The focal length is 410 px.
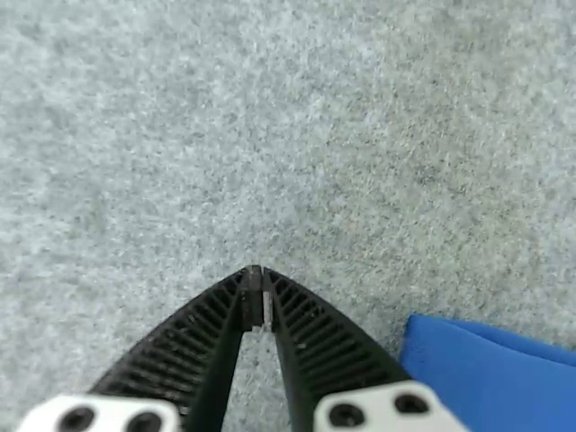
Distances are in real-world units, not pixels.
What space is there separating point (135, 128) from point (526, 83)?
0.13m

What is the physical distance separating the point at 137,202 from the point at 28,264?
38 millimetres

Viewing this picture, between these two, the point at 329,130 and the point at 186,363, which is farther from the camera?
the point at 329,130

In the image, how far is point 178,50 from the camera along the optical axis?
0.13 m

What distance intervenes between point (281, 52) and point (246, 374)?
0.11 meters

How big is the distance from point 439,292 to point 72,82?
13.8cm

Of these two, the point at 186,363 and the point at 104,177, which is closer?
the point at 186,363

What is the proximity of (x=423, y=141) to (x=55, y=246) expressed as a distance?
124mm

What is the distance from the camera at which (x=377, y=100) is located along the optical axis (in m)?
0.14

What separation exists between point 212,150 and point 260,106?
2.1 cm

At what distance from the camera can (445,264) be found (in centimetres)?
14.5

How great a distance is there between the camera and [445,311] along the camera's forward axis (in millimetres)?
147

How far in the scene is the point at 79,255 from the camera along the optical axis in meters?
0.13

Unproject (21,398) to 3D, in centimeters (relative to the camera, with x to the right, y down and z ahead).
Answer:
(-8.1, 6.0, 13.0)

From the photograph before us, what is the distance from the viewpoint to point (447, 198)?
14.3cm

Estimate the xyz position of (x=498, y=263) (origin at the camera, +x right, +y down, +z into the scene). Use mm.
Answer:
(80, 19, 149)

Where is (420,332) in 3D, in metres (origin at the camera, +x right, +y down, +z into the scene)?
(0.048, 0.041, 0.136)

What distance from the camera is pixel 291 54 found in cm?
13.1

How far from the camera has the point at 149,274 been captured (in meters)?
0.13

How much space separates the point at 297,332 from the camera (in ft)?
0.32
